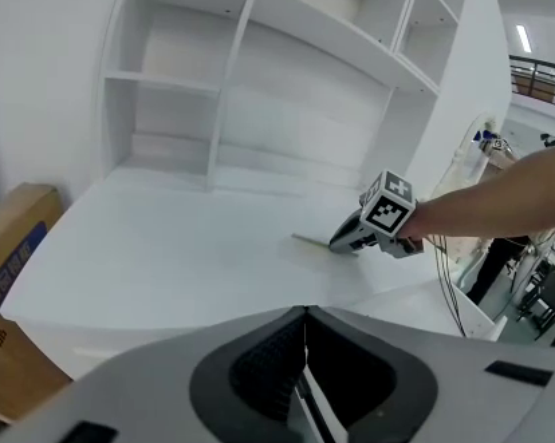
How far is the surface at [452, 308] from where the picture was taken? (Unit: m) Round it. Leave out the unit. Answer: 0.47
What's the camera's distance to the surface at [341, 283]? (Unit: m) Round it. Leave out the unit. Answer: 0.35
depth from camera for the surface at [384, 166]
(Unit: m) Round it. Leave out the unit. Answer: 0.80
which one is more distant the surface at [435, 147] or the surface at [157, 288] Answer: surface at [435, 147]
What distance separates the surface at [381, 262] from the camera? (Unit: m) Round it. Leave out the unit. Answer: 0.43
I need the actual distance from the surface at [384, 166] to the surface at [337, 79], not the on-screen one. (Unit: m) Round it. Leave out the unit. Answer: 0.42
Tell me how far into the scene the surface at [337, 79] sits, measured from the camera. (Unit: m) Round it. Leave out the unit. Answer: 0.65
